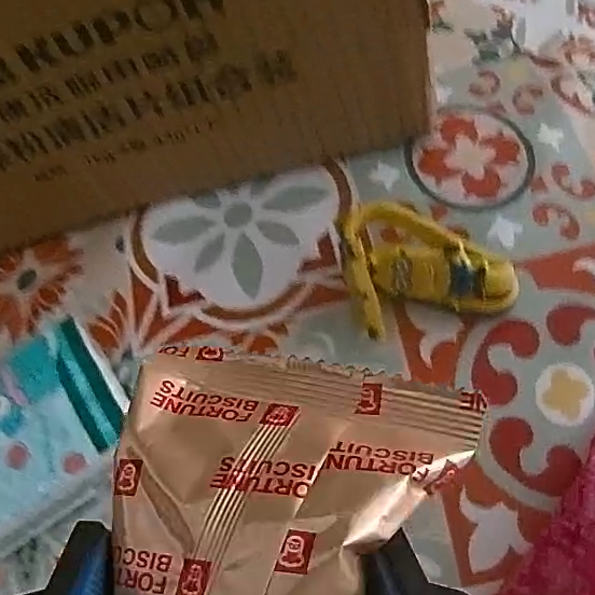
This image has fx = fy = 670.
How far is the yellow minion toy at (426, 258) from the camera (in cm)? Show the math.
True size ≈ 4.5 cm
Endpoints: (343, 277), (481, 247)
Apparent size = √((481 - 343)² + (277 - 247)²) = 141 px
Depth = focal length · true size / apparent size = 670 · 4.5 / 141 = 21.4 cm
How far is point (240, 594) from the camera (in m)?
0.096
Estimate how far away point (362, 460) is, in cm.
10.6
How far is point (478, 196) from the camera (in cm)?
22.5
